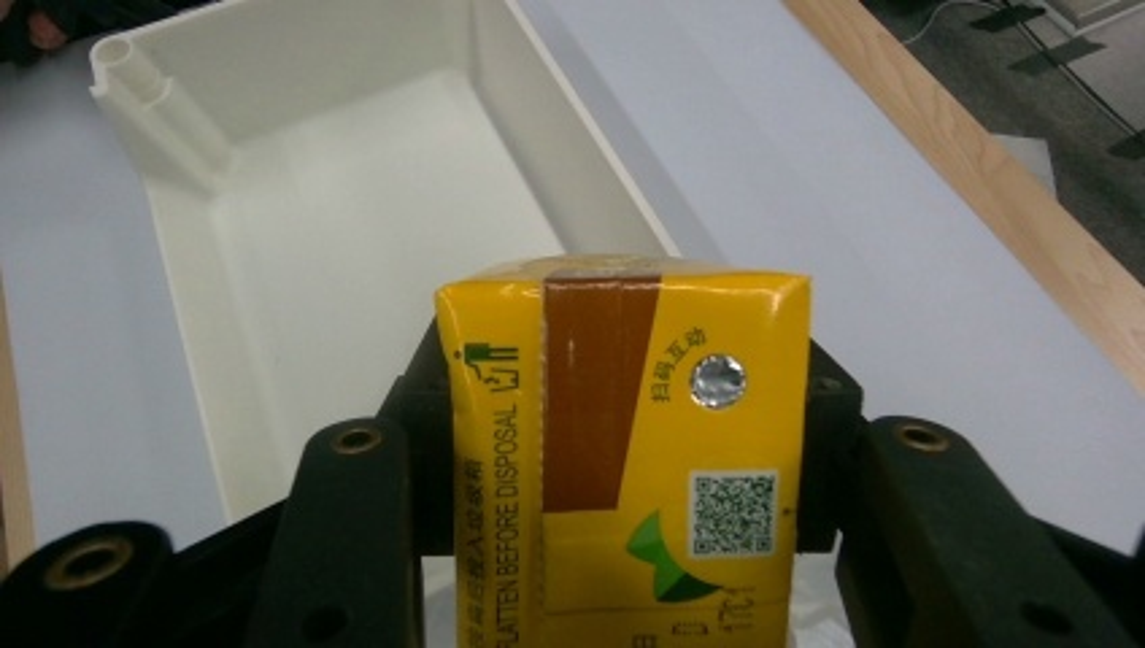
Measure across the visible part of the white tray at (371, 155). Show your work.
Physical size ≈ 21.0 cm
Edges: (172, 281), (544, 50)
Size in pixels = sqrt((544 - 172)^2 + (281 - 50)^2) = 438 px
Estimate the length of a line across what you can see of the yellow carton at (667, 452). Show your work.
Physical size ≈ 4.3 cm
Edges: (457, 452), (800, 452)
Size in pixels = 800 - 457 = 343 px
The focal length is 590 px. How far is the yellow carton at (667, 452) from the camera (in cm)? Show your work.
Distance = focal length * physical size / size in pixels = 590 * 4.3 / 343 = 7.4 cm
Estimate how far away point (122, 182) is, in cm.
34.0
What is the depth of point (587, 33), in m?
0.382
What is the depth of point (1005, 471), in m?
0.269
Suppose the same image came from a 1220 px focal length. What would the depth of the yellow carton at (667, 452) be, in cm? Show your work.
Distance = focal length * physical size / size in pixels = 1220 * 4.3 / 343 = 15.3 cm
